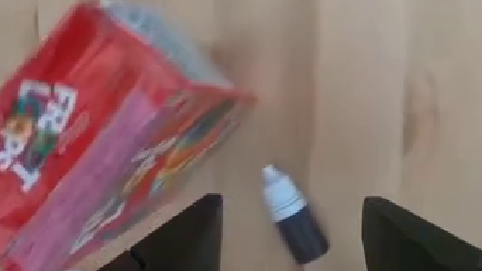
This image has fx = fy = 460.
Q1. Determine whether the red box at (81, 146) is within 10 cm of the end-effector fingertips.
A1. Yes.

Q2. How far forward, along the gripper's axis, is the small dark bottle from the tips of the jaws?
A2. About 9.0 cm.

